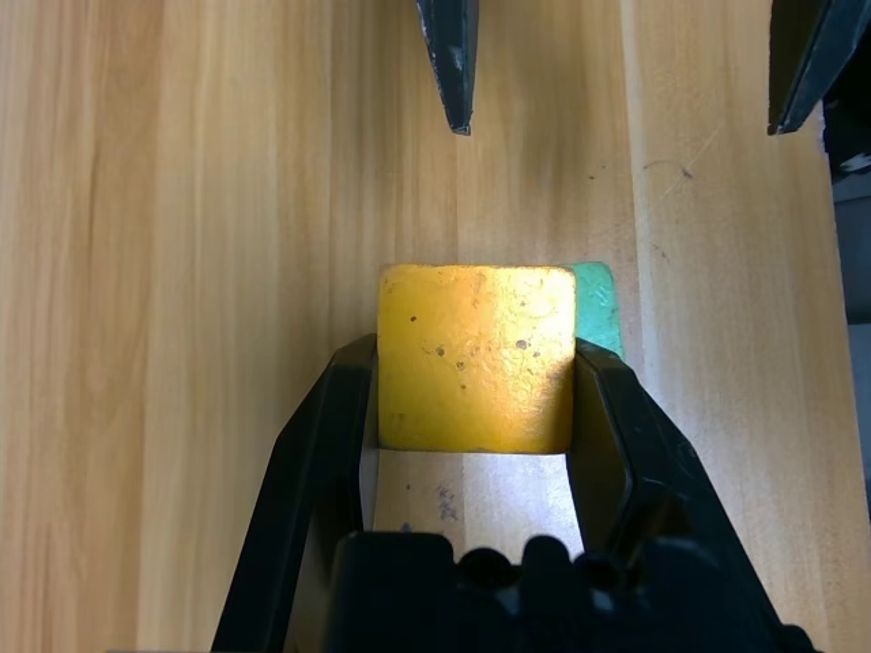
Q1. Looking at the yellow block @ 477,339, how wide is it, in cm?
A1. 3.9

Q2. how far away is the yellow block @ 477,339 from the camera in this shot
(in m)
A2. 0.108

